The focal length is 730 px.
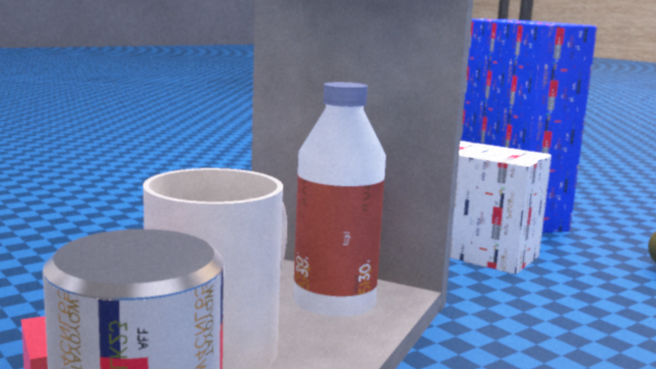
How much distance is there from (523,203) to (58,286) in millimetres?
457

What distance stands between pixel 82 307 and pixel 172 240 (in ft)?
0.19

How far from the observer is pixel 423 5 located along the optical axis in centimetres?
52.3

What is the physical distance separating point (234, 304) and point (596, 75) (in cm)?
245.3

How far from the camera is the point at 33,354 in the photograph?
1.116 feet

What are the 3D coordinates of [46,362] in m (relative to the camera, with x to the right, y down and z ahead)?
(-0.135, 0.085, 0.340)

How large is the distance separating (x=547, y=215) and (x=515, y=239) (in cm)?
14.2

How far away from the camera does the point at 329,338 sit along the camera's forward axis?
478 millimetres

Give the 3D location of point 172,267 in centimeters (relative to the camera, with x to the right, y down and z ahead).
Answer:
(-6.2, 3.3, 28.6)

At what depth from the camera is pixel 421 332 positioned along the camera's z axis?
1.725ft

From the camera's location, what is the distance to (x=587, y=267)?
26.92 inches

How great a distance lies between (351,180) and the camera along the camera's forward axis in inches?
19.20

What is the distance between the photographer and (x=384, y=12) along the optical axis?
0.54 meters

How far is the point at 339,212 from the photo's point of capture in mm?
492

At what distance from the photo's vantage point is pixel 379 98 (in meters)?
0.55

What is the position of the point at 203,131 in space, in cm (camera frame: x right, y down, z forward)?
(-21.8, -9.3, 125.7)
